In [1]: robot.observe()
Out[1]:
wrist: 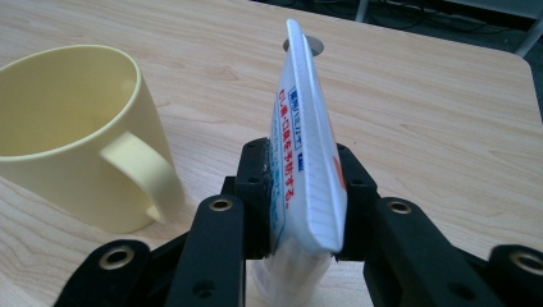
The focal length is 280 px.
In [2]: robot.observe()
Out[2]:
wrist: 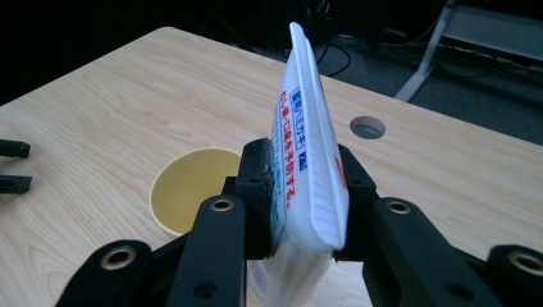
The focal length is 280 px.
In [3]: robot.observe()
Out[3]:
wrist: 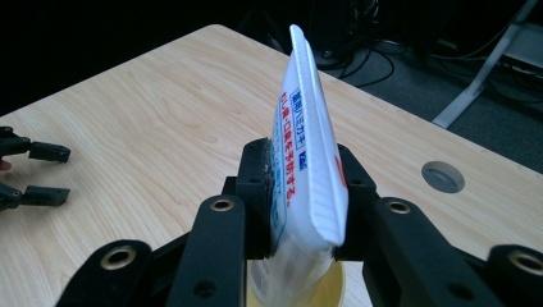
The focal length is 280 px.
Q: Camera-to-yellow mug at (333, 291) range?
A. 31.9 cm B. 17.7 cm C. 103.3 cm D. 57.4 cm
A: B. 17.7 cm
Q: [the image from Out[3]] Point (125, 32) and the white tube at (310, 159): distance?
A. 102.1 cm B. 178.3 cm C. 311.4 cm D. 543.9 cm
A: A. 102.1 cm
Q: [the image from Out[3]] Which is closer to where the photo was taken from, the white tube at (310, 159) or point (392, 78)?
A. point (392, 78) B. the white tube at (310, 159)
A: B. the white tube at (310, 159)
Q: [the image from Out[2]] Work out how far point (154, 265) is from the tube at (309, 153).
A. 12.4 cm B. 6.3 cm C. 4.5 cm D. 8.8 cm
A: C. 4.5 cm
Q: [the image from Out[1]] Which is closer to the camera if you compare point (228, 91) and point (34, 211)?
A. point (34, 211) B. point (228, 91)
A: A. point (34, 211)
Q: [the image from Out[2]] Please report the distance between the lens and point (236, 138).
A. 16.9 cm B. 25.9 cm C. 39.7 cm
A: C. 39.7 cm
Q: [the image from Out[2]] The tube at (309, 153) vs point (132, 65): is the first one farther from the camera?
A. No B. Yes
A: A. No
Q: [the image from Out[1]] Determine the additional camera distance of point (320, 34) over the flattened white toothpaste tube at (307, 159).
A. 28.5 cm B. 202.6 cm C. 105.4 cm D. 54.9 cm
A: A. 28.5 cm
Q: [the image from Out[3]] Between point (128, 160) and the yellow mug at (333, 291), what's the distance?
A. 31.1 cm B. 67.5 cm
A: A. 31.1 cm
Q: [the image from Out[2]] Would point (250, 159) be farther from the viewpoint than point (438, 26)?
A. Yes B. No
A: B. No
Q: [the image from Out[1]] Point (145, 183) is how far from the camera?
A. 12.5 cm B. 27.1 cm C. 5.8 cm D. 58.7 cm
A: A. 12.5 cm
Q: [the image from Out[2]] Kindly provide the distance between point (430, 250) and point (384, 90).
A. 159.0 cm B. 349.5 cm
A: A. 159.0 cm
